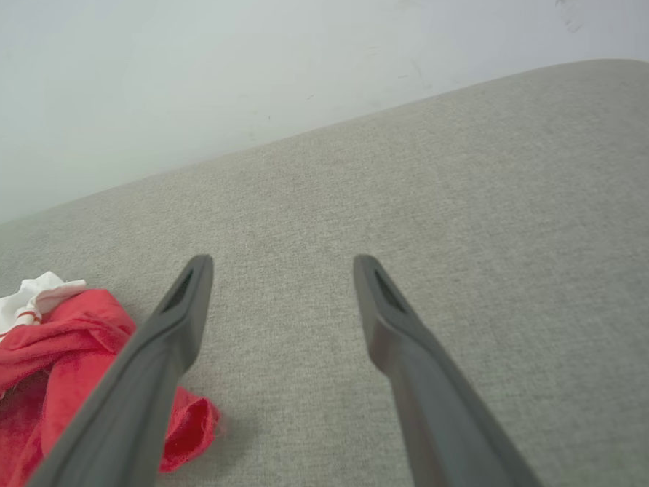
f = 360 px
farther from lens, the garment located at column 5, row 381 or pixel column 72, row 226:
pixel column 72, row 226
measured depth of pixel column 589, row 386:
168 mm
distance pixel column 72, row 226 to the garment located at column 5, row 381:
264 mm
direct distance pixel column 169, row 485–pixel column 291, row 180:
249 mm
more distant: pixel column 562, row 337 or pixel column 514, row 251:
pixel column 514, row 251
pixel column 291, row 180 depth value:
331 mm
